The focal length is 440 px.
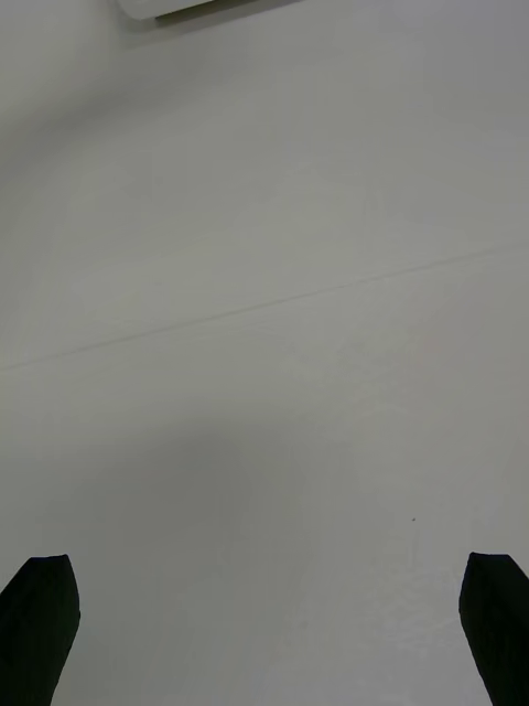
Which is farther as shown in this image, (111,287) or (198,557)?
(111,287)

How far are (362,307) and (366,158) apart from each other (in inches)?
7.11

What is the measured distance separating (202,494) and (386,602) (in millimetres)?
153

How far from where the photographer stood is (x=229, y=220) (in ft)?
1.467

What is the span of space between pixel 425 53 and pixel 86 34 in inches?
18.43

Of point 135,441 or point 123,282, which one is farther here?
point 123,282

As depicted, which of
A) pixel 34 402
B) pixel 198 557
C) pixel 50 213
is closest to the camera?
pixel 198 557

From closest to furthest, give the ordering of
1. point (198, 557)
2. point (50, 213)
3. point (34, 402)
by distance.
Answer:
point (198, 557)
point (34, 402)
point (50, 213)

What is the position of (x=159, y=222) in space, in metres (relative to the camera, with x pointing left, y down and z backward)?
(0.105, -0.140, -0.458)

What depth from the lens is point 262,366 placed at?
0.378 m

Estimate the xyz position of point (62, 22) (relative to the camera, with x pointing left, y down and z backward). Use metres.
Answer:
(0.291, -0.491, -0.634)

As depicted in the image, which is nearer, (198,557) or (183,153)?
(198,557)

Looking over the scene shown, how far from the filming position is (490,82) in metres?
0.477

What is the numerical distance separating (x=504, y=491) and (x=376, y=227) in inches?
10.06

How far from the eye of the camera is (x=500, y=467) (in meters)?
0.322

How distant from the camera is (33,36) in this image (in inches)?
24.72

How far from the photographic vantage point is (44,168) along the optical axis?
51.4 centimetres

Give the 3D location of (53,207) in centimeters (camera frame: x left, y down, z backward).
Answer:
(23.2, -16.6, -48.7)

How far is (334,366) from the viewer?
369mm

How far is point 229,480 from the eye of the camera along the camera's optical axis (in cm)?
34.3

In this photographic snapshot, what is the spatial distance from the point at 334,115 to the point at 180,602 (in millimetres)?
505

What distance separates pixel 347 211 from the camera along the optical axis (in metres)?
0.432

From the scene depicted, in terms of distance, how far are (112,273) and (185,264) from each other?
0.076 metres
